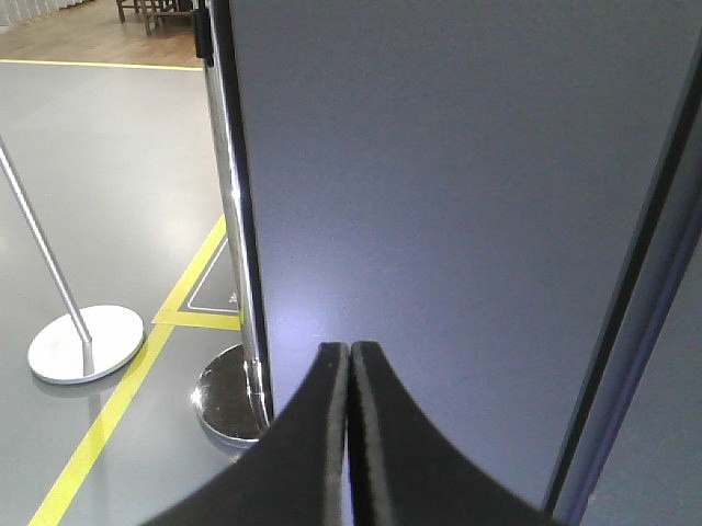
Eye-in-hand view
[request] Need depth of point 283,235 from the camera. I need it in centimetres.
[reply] 56.6 centimetres
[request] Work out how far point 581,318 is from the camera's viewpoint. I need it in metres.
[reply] 0.585 metres
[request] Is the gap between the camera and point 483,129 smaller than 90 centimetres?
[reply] Yes
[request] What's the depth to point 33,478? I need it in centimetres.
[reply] 113.1 centimetres
